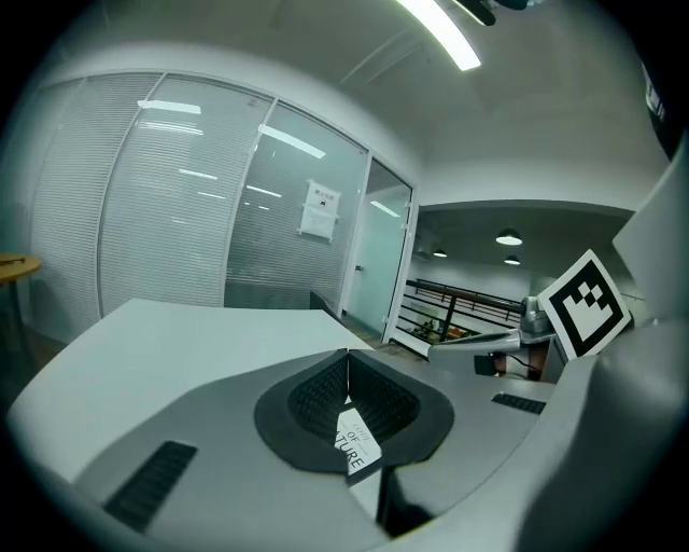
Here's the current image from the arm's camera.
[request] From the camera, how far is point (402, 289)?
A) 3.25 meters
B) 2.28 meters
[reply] B
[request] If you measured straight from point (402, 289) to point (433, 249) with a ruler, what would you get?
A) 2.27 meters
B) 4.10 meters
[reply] B
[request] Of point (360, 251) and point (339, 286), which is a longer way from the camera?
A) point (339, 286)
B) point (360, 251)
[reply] B
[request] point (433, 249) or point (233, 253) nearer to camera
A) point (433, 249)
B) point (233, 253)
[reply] B
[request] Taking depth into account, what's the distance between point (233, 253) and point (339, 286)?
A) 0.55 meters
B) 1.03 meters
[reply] B
